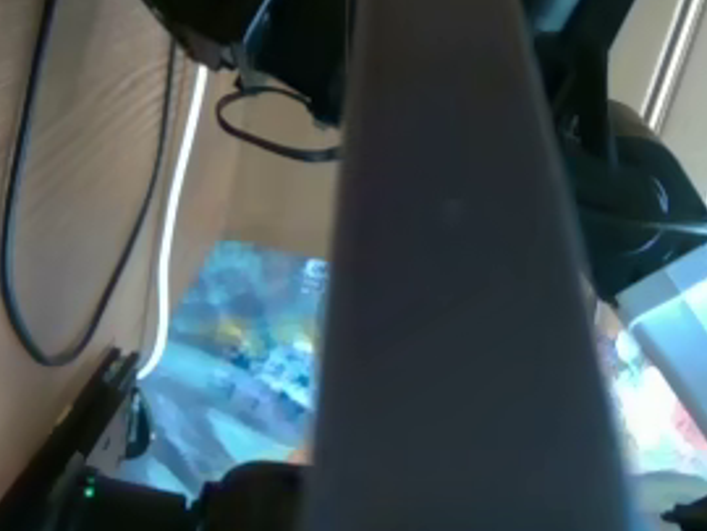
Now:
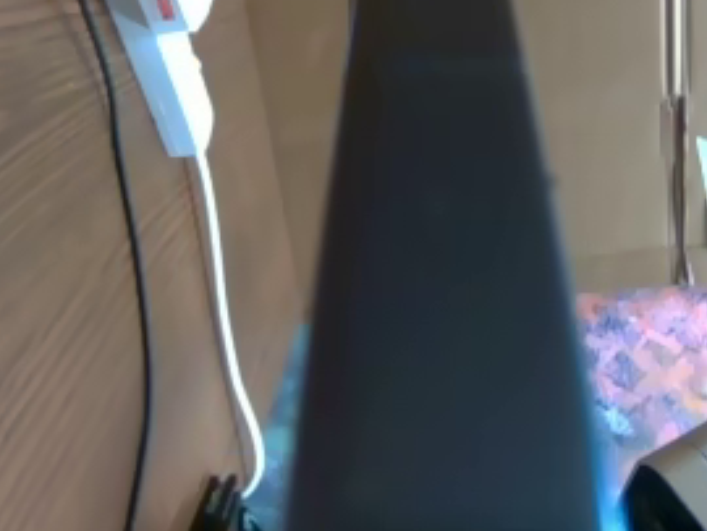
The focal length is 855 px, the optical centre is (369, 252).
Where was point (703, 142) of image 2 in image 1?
hidden
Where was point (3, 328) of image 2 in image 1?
[11, 103]
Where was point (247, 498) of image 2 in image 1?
[141, 379]
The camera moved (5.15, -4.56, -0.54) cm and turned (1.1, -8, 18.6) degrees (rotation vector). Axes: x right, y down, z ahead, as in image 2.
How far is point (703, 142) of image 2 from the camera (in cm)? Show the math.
Match in image 1: hidden, so can't triangulate
Depth by eye: about 90.9 cm
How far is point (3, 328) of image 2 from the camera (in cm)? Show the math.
Match in image 1: (11, 103)
Lens distortion: small
With the camera's turn undone = (11, 103) rotated by (-1.1, 8, -18.6) degrees = (119, 223)
Disparity in x = 119 - 3 = 116 px
Pixels from centre = 119 - 369 = -250 px
Depth = (focal length * move right - pixels from centre * move ahead) / disparity = (855 * 5.15 - (-250) * (-0.54)) / 116 = (4403.25 - 135) / 116 = 4268.25 / 116 = 36.8 cm
